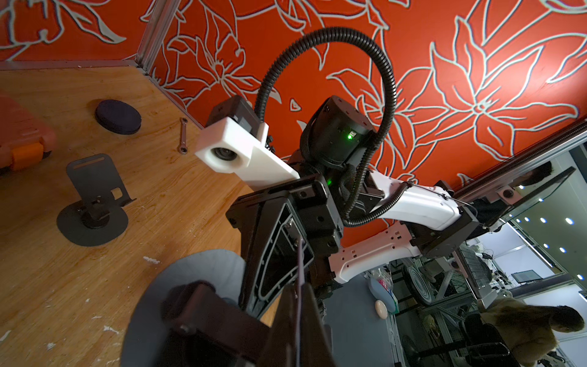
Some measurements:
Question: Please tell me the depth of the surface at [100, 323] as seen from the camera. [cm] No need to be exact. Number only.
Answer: 29

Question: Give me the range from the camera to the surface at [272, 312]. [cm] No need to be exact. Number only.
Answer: 51

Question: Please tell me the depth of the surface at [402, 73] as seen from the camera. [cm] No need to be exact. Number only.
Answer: 57

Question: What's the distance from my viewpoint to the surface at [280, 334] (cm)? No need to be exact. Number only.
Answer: 7

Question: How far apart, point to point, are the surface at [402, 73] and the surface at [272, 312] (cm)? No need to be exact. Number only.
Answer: 69

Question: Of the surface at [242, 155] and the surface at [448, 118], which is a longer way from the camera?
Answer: surface at [448, 118]

